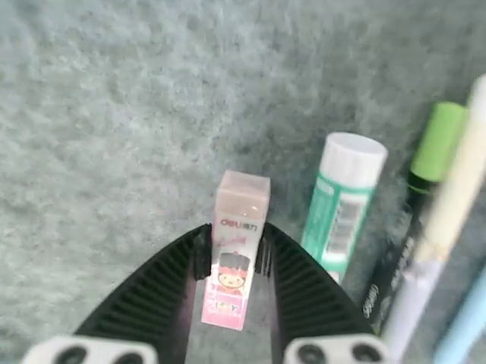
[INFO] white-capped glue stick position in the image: (346, 198)
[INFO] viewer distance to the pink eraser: 11.2 cm
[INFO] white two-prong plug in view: No
